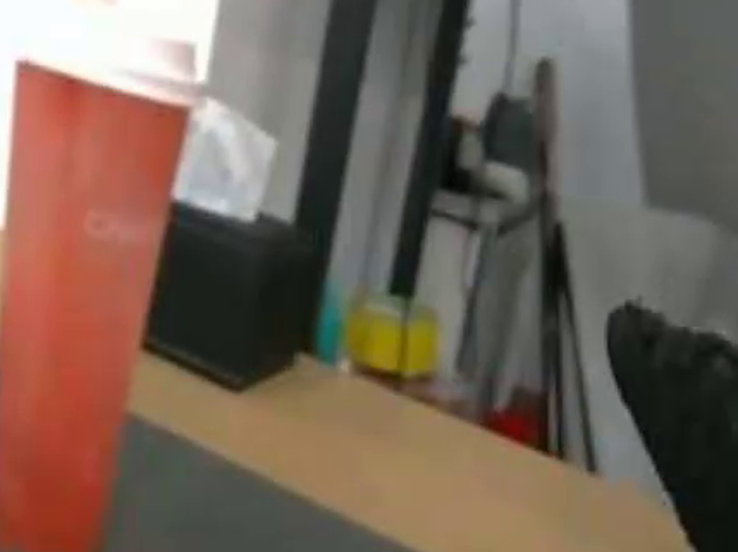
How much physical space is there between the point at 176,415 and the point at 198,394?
43 millimetres

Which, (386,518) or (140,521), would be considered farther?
(386,518)

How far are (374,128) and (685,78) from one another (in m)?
0.794

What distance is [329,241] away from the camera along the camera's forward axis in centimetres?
95.3

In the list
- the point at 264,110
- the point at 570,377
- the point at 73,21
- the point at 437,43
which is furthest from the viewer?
the point at 570,377

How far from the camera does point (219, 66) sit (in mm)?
846

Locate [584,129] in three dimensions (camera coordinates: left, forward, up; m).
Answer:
(-0.641, 2.755, 0.335)

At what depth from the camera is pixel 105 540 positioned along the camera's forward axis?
0.442 metres

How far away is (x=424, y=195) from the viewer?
1.453 meters

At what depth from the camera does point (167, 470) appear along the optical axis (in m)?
0.530

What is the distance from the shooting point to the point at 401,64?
132.3 cm

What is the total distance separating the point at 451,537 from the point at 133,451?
0.225m

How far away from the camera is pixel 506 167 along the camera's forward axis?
247.3cm

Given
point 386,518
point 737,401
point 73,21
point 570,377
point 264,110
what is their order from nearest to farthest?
point 737,401 → point 73,21 → point 386,518 → point 264,110 → point 570,377

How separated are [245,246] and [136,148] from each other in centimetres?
31.9

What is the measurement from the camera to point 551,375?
263.2 cm

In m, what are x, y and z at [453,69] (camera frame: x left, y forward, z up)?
(-0.130, 1.430, 0.253)

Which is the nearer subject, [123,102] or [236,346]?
[123,102]

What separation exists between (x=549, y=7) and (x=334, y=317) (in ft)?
6.280

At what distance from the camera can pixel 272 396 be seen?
2.339 ft

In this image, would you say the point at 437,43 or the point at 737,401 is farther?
the point at 437,43

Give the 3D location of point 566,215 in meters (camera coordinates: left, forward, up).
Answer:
(-0.599, 2.785, 0.138)

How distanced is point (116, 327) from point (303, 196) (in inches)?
23.27
